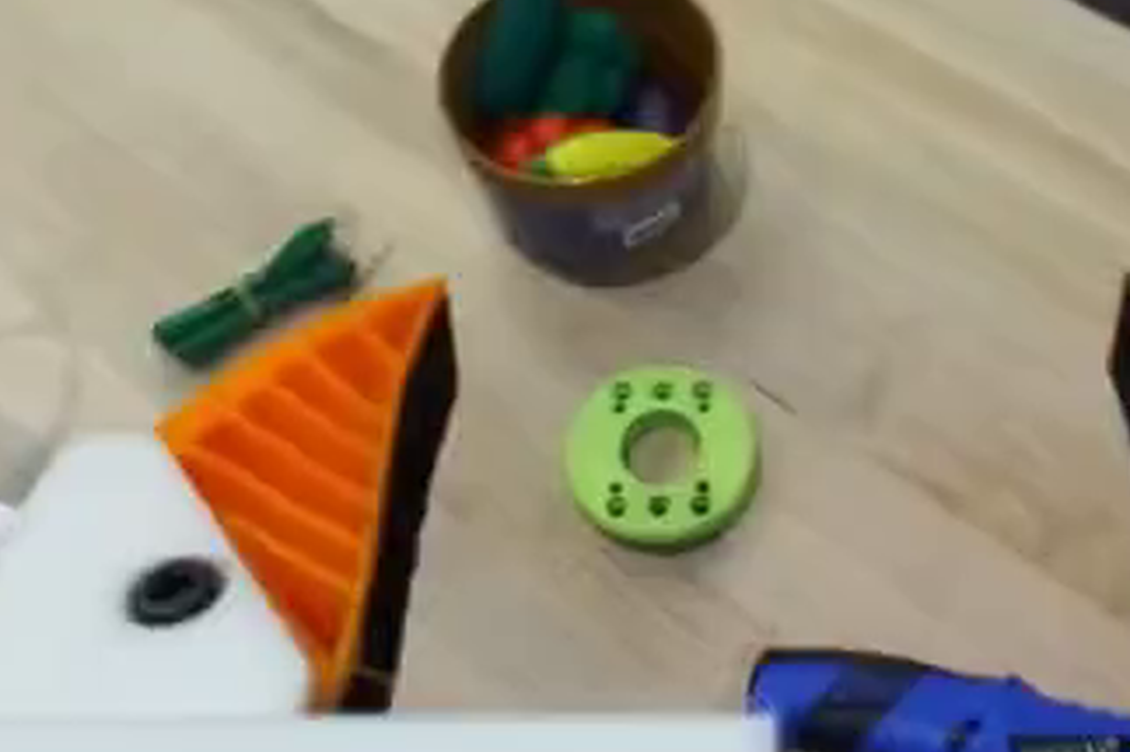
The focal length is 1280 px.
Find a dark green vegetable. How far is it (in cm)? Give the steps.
Pixel: (260, 295)
Endpoints: (163, 348), (344, 249)
Size in the image = √((344 - 163)² + (348 - 249)²) = 206 px
Real size ≈ 9.8 cm
Distance from the camera = focal length × real size / size in the image = 1280 × 9.8 / 206 = 60.9 cm
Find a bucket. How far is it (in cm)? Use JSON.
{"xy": [585, 124], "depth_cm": 65.0}
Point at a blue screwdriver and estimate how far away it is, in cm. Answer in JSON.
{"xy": [970, 722], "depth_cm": 50.9}
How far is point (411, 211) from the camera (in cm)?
69.3
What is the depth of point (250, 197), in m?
0.699
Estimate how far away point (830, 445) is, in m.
0.617
